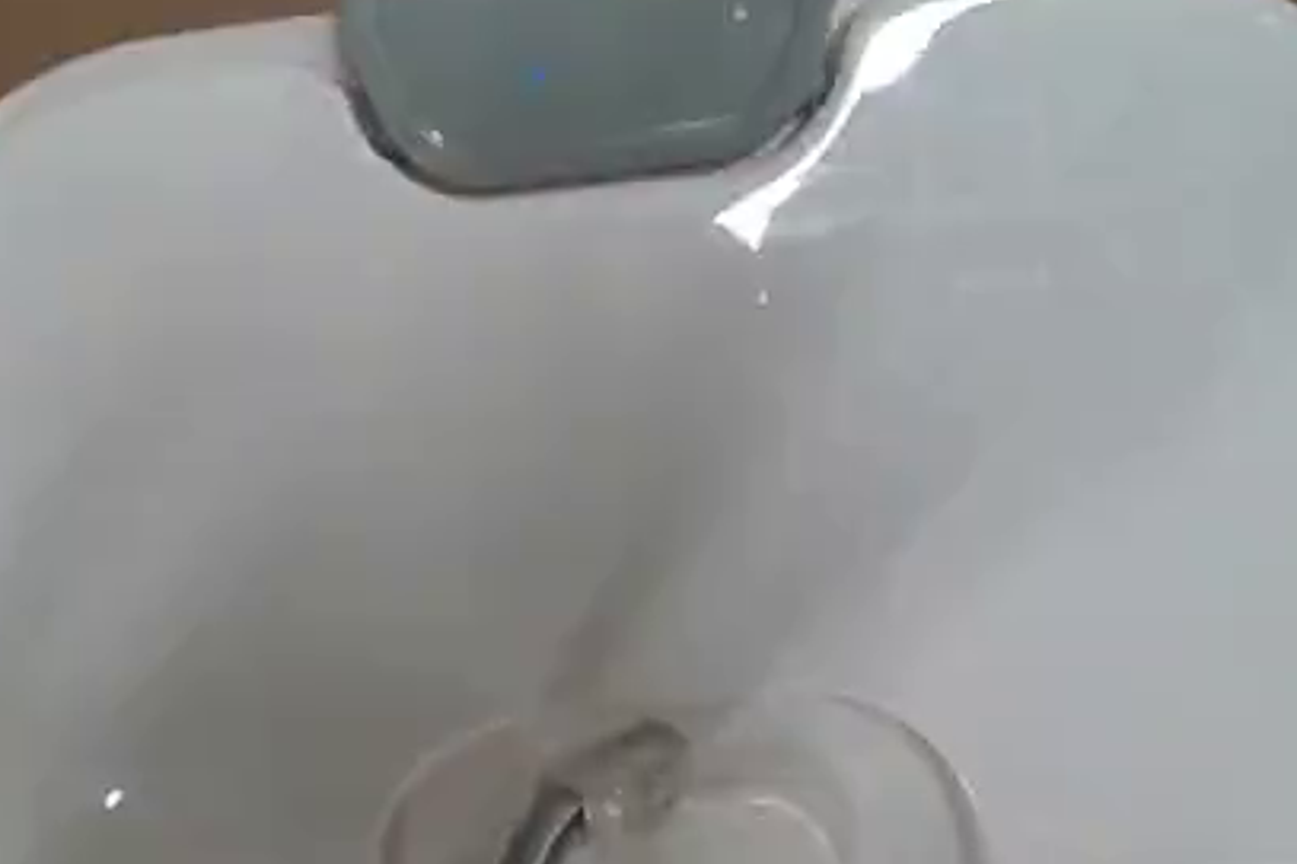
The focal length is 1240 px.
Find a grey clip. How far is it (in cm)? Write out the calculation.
Position in the image: (645, 55)
Edge pixels: (360, 98), (830, 30)
Size in pixels = sqrt((830 - 360)**2 + (98 - 30)**2) = 475 px
Physical size ~ 6.1 cm
Depth = focal length * physical size / size in pixels = 1240 * 6.1 / 475 = 15.9 cm
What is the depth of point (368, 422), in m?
0.168
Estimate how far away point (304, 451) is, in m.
0.168
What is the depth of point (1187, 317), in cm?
17.1
